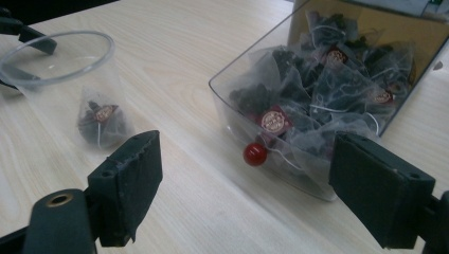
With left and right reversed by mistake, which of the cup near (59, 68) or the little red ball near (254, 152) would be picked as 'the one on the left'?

the little red ball

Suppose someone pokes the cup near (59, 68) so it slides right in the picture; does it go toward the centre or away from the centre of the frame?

toward the centre

